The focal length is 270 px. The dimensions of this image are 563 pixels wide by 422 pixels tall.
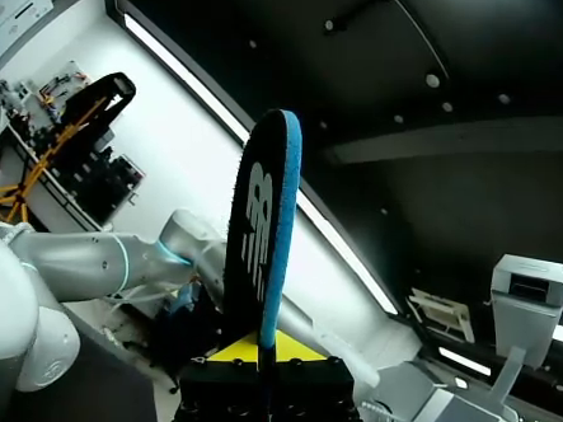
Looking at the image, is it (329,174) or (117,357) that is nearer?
(117,357)

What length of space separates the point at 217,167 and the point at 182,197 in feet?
1.845

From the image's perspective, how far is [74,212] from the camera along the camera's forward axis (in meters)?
2.359

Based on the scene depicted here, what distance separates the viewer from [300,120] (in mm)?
3247

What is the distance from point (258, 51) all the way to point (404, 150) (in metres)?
2.057

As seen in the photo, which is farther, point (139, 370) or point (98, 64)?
point (98, 64)

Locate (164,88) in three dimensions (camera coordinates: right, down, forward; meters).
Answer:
(-1.383, -1.504, 2.785)

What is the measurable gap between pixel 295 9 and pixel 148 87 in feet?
6.161

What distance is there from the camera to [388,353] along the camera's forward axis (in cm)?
422.4

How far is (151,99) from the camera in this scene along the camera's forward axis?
2711 millimetres

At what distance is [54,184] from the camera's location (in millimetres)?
1865

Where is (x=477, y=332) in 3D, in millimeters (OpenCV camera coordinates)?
(2709, 1586, 2672)

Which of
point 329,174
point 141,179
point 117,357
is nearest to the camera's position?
point 117,357

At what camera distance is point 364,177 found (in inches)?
137.48

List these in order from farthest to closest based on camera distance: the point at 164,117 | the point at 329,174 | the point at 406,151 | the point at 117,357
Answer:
the point at 329,174, the point at 164,117, the point at 406,151, the point at 117,357

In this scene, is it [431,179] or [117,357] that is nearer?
[117,357]

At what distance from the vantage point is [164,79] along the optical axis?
2.779 m

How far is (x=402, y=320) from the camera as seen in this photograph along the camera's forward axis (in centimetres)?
424.8

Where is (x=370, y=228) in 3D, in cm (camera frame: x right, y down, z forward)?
(128.6, 23.6, 373.4)

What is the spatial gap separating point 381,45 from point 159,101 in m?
2.447

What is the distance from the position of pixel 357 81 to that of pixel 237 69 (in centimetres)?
140.4

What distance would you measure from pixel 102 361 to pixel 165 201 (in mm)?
2371

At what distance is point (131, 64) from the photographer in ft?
8.389
